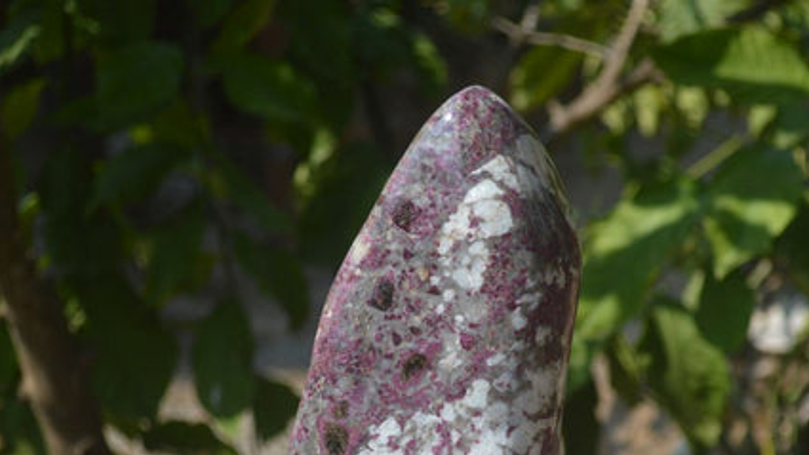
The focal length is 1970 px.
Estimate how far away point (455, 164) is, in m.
0.71
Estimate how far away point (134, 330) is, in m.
0.98
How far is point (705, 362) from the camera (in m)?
0.94
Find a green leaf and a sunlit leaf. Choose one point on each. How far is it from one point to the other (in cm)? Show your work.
Green leaf: pixel (739, 65), depth ≈ 86.2 cm
Sunlit leaf: pixel (631, 256), depth ≈ 85.0 cm
Offset in the image plane ≈ 9.7 cm
Depth offset = 86.2 − 85.0 = 1.2 cm
Straight-line distance = √(offset in the image plane² + depth offset²) = √(9.7² + 1.2²) = 9.8 cm
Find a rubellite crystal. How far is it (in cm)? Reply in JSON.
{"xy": [442, 402], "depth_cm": 72.4}
